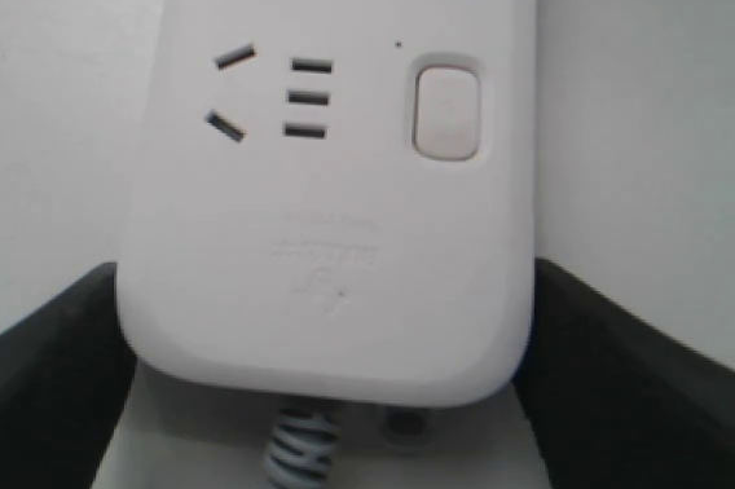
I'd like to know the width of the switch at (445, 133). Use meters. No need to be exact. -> 0.01 m
